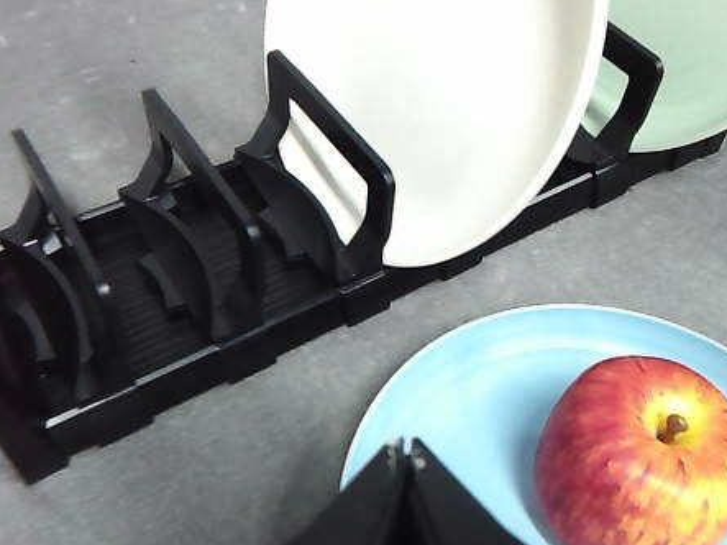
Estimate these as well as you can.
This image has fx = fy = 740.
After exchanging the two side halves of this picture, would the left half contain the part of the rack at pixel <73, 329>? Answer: no
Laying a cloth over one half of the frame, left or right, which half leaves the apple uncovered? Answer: left
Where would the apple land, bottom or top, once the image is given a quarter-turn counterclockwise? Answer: top
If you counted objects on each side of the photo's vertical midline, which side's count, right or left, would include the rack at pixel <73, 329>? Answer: left
